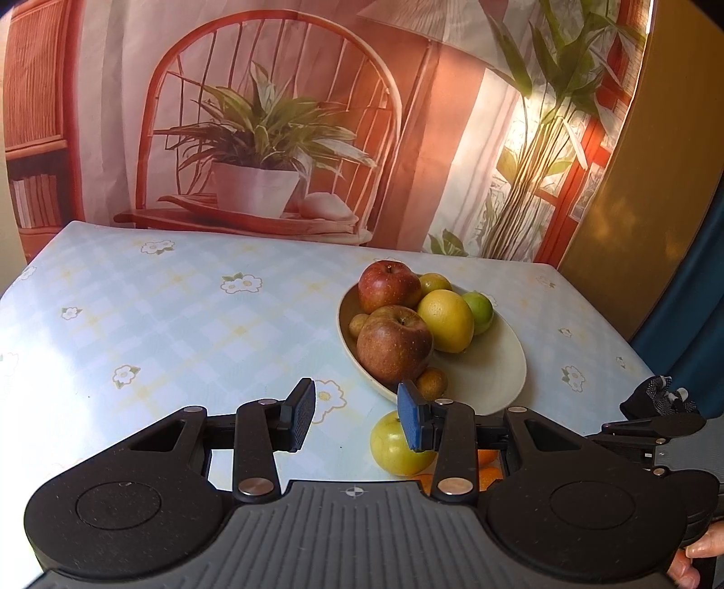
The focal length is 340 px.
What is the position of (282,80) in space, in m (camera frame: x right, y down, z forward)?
(-0.105, -0.318, 0.404)

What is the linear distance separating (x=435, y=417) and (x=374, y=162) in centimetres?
49.1

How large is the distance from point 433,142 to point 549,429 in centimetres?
53.7

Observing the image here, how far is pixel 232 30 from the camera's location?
334 millimetres

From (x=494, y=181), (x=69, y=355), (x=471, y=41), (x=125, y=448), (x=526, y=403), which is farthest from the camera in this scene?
(x=494, y=181)

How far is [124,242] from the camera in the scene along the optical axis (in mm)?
367

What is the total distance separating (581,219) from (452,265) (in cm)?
44.5

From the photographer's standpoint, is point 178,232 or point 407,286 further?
point 178,232

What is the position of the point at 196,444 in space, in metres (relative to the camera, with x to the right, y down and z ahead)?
(-0.040, 0.036, 0.073)

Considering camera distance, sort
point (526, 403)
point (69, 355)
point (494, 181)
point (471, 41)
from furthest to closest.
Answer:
point (494, 181)
point (471, 41)
point (526, 403)
point (69, 355)

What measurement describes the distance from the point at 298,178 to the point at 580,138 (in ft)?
1.91

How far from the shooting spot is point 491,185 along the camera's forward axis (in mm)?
588

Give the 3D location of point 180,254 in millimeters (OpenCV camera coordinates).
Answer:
(-214, -58, 372)

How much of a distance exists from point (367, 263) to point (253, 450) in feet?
1.28

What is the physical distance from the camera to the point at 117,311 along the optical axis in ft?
0.90

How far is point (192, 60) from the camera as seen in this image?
0.35 metres

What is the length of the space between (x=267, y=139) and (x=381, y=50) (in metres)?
0.22

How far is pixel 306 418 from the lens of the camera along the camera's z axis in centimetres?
11.3

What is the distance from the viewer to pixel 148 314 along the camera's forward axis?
0.931 feet

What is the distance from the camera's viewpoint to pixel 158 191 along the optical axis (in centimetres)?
47.7

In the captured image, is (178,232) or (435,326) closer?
(435,326)

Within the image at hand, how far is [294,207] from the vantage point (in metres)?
0.54

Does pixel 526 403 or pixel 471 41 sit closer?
pixel 526 403
